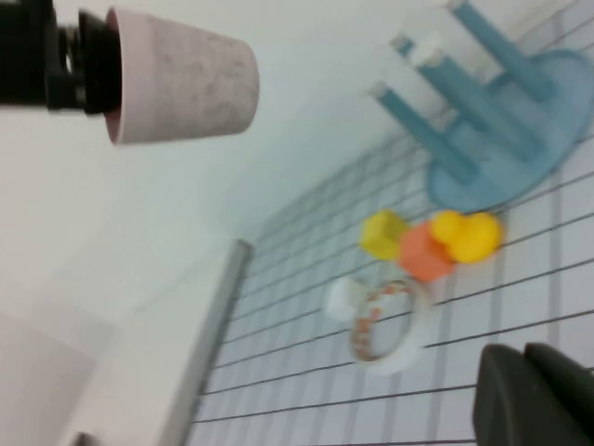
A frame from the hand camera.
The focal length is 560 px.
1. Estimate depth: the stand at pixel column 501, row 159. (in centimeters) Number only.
44.6
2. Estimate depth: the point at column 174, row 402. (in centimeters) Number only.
69.6
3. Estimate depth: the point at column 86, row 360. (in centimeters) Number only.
131.6
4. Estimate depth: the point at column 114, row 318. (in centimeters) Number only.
112.1
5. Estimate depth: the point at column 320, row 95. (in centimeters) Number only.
62.2
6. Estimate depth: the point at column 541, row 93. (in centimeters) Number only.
44.1
